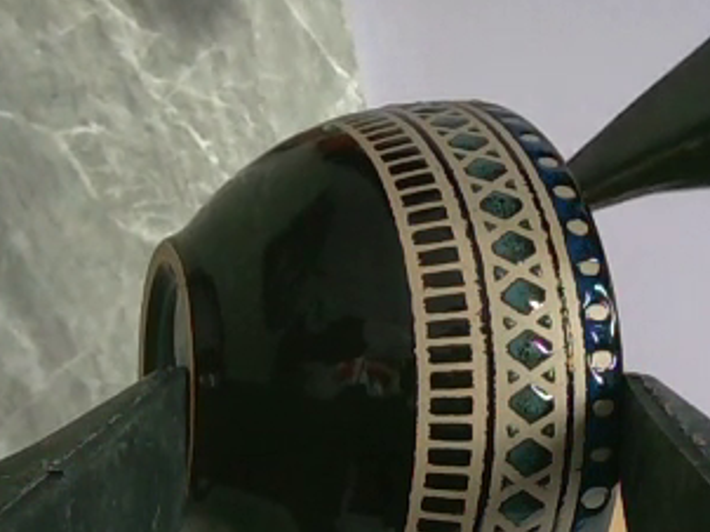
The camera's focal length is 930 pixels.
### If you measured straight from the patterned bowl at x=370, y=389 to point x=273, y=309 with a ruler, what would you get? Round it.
Roughly 2 cm in a straight line.

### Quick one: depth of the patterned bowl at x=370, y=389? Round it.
It's 14 cm away.

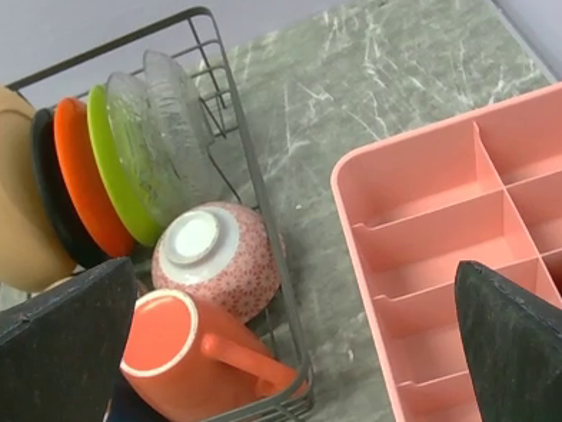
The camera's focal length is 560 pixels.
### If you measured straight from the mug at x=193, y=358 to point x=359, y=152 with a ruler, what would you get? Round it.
Roughly 20 cm in a straight line.

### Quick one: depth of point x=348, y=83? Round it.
It's 60 cm away.

